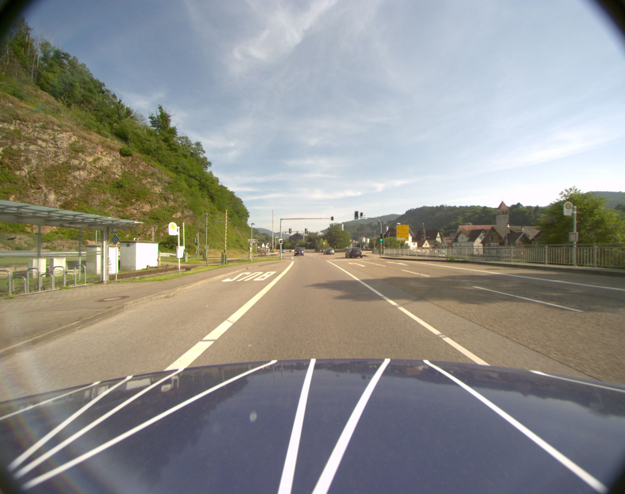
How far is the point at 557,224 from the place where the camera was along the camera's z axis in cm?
1615

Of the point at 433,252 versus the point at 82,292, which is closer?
the point at 82,292

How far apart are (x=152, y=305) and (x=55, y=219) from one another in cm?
484

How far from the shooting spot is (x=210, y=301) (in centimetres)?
748

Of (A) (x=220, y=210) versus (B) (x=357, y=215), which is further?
(A) (x=220, y=210)

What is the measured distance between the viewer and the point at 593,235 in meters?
15.3

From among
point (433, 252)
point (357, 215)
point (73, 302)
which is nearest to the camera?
point (73, 302)

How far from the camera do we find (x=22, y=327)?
4880 mm

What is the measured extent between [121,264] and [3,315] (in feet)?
61.8

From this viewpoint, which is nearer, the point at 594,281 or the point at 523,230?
the point at 594,281

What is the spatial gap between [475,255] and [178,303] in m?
21.8

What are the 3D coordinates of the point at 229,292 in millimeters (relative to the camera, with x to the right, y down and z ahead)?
(-3433, 1744, 8960)

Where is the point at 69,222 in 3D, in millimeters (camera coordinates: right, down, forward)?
(-9088, -1013, 8159)

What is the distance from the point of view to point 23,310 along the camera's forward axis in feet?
21.0

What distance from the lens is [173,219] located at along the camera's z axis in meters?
50.5

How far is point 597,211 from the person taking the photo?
1569 centimetres

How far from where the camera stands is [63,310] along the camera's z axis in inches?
247

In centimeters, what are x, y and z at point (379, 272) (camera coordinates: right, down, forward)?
(396, 140, 1317)

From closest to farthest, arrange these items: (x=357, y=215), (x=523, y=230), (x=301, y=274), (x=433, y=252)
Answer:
(x=301, y=274)
(x=433, y=252)
(x=357, y=215)
(x=523, y=230)

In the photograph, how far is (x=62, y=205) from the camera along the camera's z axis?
3582cm

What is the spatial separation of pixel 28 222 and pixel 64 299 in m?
2.74

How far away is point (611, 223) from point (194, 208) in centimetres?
6551

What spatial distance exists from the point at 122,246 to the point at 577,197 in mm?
38500
